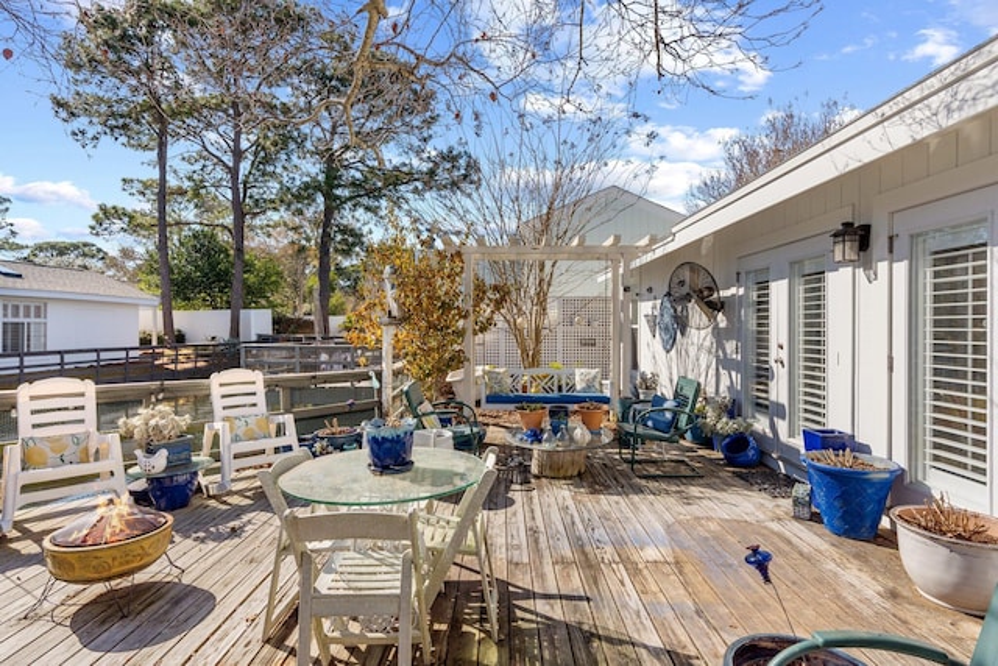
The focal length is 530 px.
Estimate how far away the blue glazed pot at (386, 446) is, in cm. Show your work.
Opposite edges: (382, 421), (382, 472)
Actual span ≈ 25.7 cm
Span in pixels = 472 − 421 = 51 px
Distance from the camera = focal length × actual span ÷ span in pixels = 530 × 25.7 ÷ 51 = 267.1 cm
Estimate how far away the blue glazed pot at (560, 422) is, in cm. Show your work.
Opposite edges: (557, 405), (557, 435)
Actual span ≈ 28.9 cm
Span in pixels = 435 − 405 = 30 px
Distance from the camera = focal length × actual span ÷ span in pixels = 530 × 28.9 ÷ 30 = 510.6 cm
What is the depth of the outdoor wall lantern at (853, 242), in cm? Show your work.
Opposite edges: (850, 221), (850, 264)
Actual span ≈ 31.5 cm
Span in pixels = 264 − 221 = 43 px
Distance from the camera = focal length × actual span ÷ span in pixels = 530 × 31.5 ÷ 43 = 388.3 cm
